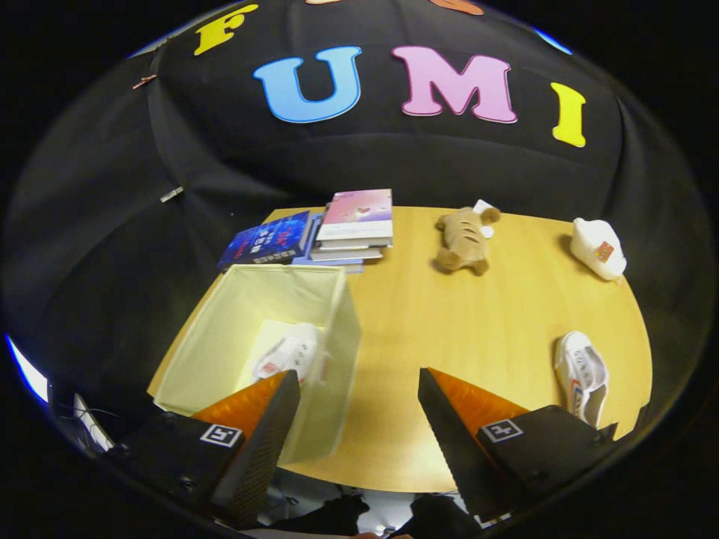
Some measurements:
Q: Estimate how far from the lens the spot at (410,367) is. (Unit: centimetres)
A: Roughly 35.8 centimetres from the viewpoint.
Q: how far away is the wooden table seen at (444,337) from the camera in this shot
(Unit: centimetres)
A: Somewhere near 39.3 centimetres.
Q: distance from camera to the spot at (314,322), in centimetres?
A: It's 41.0 centimetres away.
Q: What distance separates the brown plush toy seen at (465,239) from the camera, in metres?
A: Roughly 0.495 metres.
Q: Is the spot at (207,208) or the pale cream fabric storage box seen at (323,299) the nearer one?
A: Should be the pale cream fabric storage box seen at (323,299).
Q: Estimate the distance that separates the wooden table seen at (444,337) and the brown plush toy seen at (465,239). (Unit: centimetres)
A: About 24.8 centimetres, straight-line.
